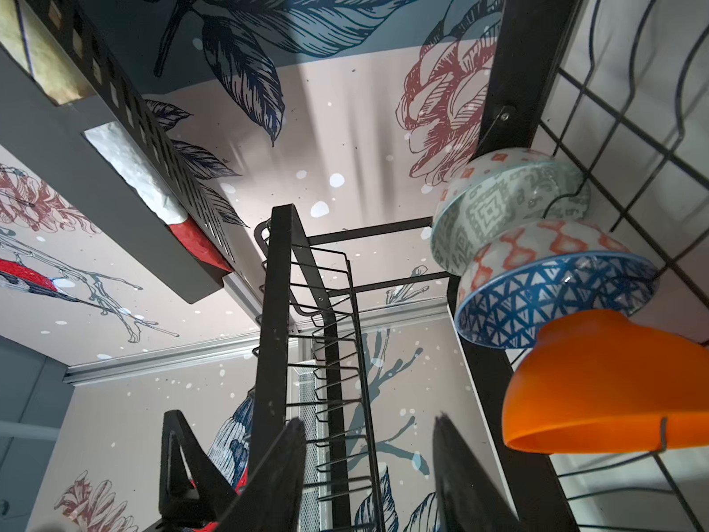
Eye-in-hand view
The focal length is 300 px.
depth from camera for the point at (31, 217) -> 44.2 cm.
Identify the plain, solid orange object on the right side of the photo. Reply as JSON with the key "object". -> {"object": "bowl"}
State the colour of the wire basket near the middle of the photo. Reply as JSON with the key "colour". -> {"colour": "black"}
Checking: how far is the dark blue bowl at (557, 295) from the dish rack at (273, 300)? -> 21.6 cm.
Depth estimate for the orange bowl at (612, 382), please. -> 12.1 cm.
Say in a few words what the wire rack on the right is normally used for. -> Holding and drying dishes
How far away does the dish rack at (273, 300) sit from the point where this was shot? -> 20.2 cm.
